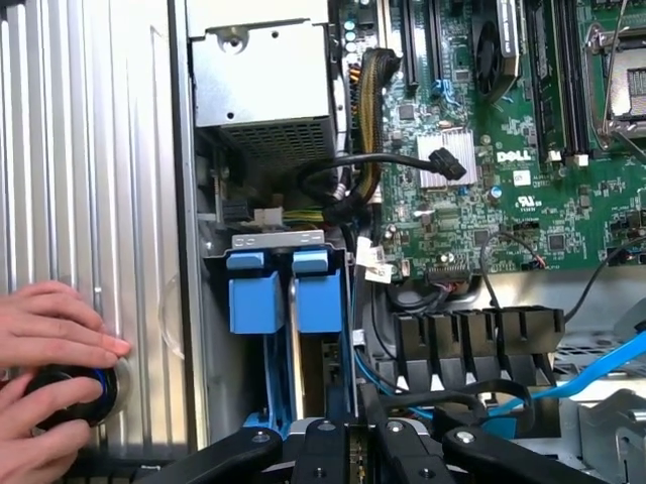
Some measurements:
Measured in 3D, the distance from the drive cage at (279,240) to the black round knob at (108,394) is 248 mm.
The image puts the surface at (246,96) at a depth of 183 mm.
The actual distance between the surface at (119,284) and the surface at (466,365) is close to 302 mm.
From the lens, the surface at (218,252) is about 201 mm away.
